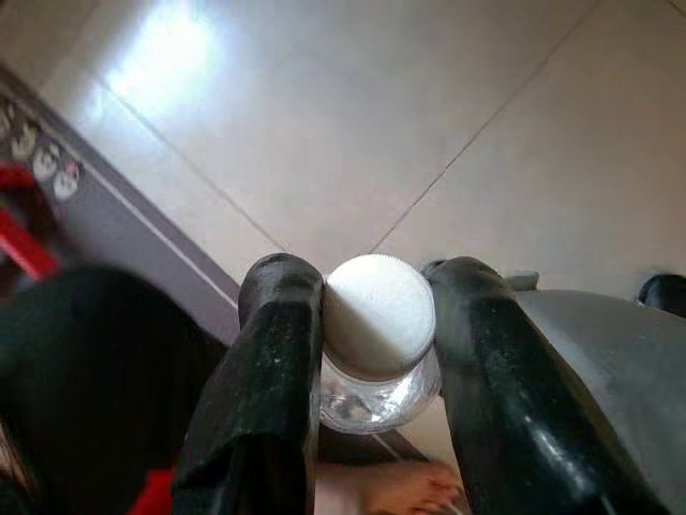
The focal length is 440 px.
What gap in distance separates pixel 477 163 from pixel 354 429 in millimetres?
538

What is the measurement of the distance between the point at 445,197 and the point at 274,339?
57.2 centimetres

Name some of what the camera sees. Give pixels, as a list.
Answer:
- white-capped clear bottle (376, 322)

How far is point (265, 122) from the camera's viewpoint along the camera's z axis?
25.41 inches

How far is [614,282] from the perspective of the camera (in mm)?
582

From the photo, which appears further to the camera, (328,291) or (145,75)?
(145,75)

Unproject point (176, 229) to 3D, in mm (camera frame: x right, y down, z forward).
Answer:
(-281, -46, 717)

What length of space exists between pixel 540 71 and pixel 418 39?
0.558 feet

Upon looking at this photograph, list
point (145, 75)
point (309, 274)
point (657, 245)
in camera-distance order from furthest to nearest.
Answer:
point (145, 75) → point (657, 245) → point (309, 274)

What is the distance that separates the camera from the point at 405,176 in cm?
61.4

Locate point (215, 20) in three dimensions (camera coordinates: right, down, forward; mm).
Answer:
(-198, -358, 657)

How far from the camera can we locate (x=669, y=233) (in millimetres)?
565

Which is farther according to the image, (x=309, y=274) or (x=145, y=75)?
(x=145, y=75)

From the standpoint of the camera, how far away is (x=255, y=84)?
0.646 meters

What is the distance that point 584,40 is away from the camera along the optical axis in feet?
1.877

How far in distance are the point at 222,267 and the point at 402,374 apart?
660 mm

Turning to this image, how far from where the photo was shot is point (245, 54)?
0.647 metres

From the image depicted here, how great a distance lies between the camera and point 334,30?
2.033 feet
